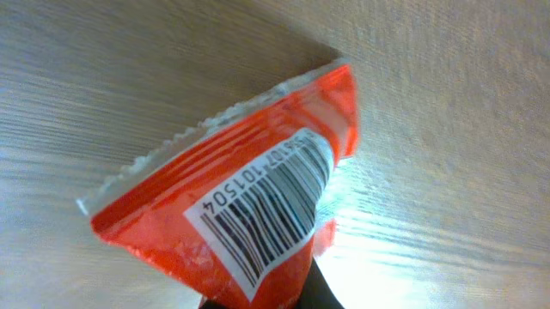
[INFO] larger camera distance the point at [68, 18] or the point at [359, 117]: the point at [359, 117]
[INFO] est. distance the point at [109, 23] to the point at [241, 89]: 2 inches
[INFO] point-to-point distance the point at [359, 117]–the point at [58, 250]: 6 inches
[INFO] farther item, the point at [109, 23] vs the point at [375, 215]: the point at [375, 215]
[INFO] the point at [290, 117] camera distance: 5 inches
[INFO] real distance the point at [375, 215] to the point at [68, 18]: 7 inches
